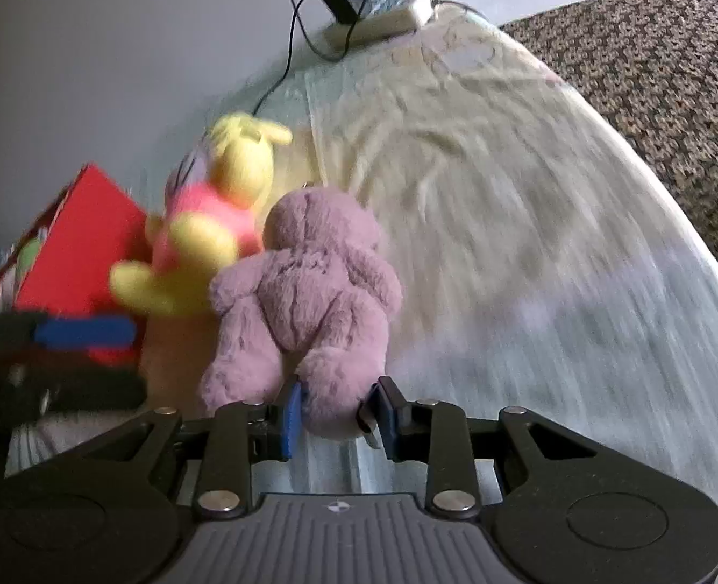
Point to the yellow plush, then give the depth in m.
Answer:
[211,222], 0.218 m

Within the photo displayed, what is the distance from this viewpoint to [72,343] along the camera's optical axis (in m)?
0.168

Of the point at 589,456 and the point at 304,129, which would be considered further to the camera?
the point at 304,129

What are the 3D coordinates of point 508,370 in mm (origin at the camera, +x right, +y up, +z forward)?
(65, -34, 164)

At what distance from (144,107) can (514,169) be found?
0.676 m

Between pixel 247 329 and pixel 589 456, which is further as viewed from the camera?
pixel 247 329

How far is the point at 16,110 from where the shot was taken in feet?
1.724

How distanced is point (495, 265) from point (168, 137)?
691 millimetres

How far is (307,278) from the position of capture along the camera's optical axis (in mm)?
156

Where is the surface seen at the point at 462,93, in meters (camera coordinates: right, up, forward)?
(0.085, 0.159, 0.289)

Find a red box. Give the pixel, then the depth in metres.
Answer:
[76,238], 0.284 metres

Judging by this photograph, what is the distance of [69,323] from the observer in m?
0.169

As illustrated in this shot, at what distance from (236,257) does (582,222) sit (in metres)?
0.194

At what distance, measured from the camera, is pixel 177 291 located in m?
0.247

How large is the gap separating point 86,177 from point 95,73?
1.356 ft

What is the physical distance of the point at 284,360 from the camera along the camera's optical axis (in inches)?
6.59

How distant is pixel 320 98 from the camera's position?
1.341ft

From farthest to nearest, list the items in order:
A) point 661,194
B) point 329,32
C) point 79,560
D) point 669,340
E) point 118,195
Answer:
1. point 329,32
2. point 118,195
3. point 661,194
4. point 669,340
5. point 79,560

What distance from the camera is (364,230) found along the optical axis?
0.202 m

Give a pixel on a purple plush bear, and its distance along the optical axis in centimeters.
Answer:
[307,281], 15.6 centimeters
